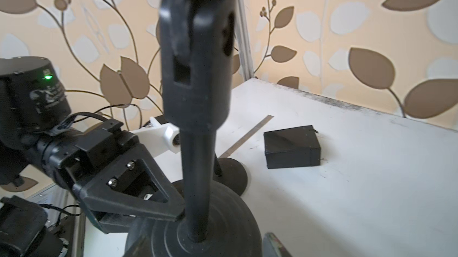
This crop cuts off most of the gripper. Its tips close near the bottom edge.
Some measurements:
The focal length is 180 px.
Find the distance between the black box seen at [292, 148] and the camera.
36.1 centimeters.
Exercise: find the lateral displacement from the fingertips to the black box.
Right by 17.3 centimeters.
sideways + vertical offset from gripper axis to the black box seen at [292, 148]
Right by 17.3 centimeters and down by 8.5 centimeters.
